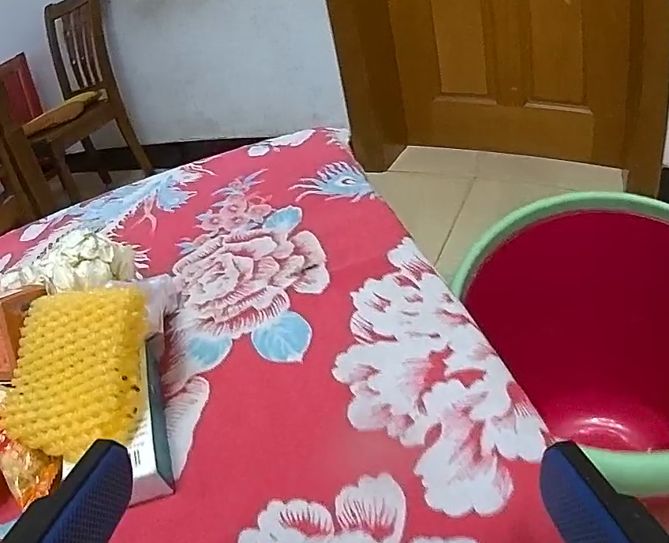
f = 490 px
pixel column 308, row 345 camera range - 25.1cm
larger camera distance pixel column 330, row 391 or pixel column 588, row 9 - Pixel column 588, row 9
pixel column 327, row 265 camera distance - 30.2cm
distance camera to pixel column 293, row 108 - 162.5cm
